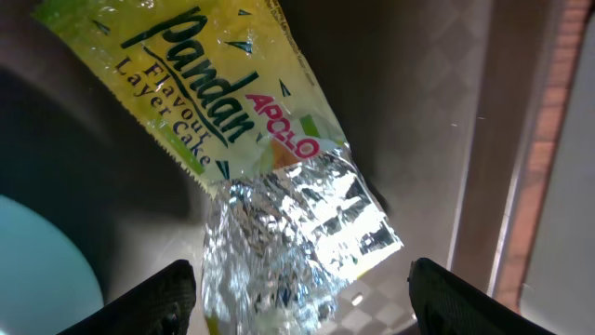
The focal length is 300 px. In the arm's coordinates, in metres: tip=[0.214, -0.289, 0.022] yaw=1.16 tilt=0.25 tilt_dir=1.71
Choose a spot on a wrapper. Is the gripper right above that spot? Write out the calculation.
Wrapper: at (197, 60)
Where the gripper would land: (282, 231)
Offset right in the picture ≈ -0.026 m
Offset up in the picture ≈ 0.064 m
Picture right, in the arm's axes = (cos(yaw), sin(yaw)) = (cos(1.16), sin(1.16)) = (0.399, 0.917)
Picture up, in the arm's axes = (-sin(yaw), cos(yaw)) = (-0.917, 0.399)
Move = offset right * picture right + offset up * picture up = -0.026 * (0.399, 0.917) + 0.064 * (-0.917, 0.399) = (-0.069, 0.002) m
Target = tip + move = (0.214, -0.289) + (-0.069, 0.002) = (0.145, -0.287) m
Length of the move = sqrt((-0.069)^2 + 0.002^2) = 0.069 m
Lined up (within 0.02 m)? 0.069 >= 0.02, so no
